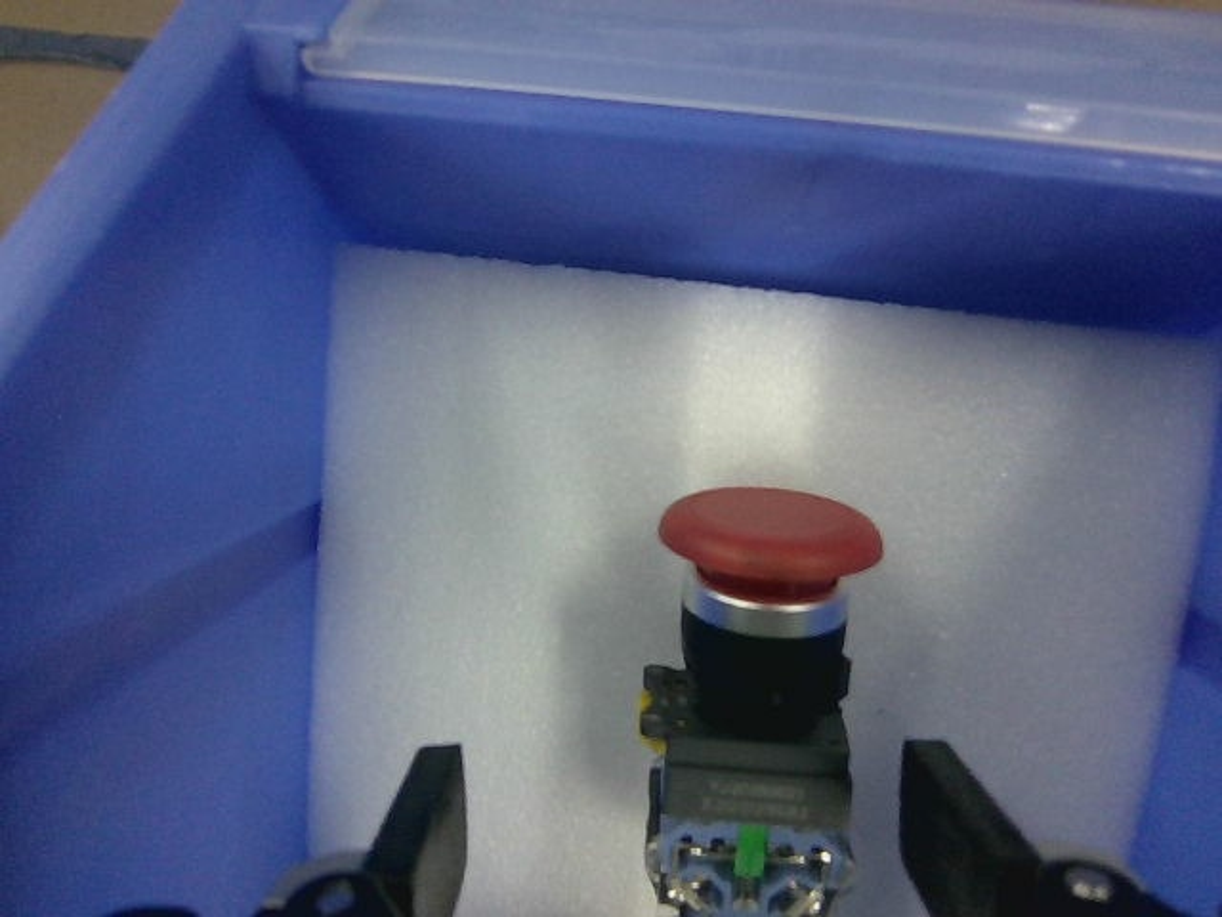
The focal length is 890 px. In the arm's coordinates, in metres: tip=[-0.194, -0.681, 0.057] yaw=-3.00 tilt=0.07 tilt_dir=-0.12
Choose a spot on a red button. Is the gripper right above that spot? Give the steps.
Red button: pixel (768, 631)
Spot straight below the gripper: (680, 778)
Gap right in the picture ≈ 0.015 m
Gap up in the picture ≈ 0.030 m
Picture right, in the arm's axes = (cos(yaw), sin(yaw)) = (cos(-3.00), sin(-3.00)) = (-0.990, -0.141)
Picture up, in the arm's axes = (-sin(yaw), cos(yaw)) = (0.141, -0.990)
Move = gap right × picture right + gap up × picture up = 0.015 × (-0.990, -0.141) + 0.030 × (0.141, -0.990) = (-0.011, -0.032) m
Target = tip + move = (-0.194, -0.681) + (-0.011, -0.032) = (-0.205, -0.713) m
Length of the move = √((-0.011)² + (-0.032)²) = 0.034 m
Lined up (within 0.02 m)? 0.034 ≥ 0.02, so no
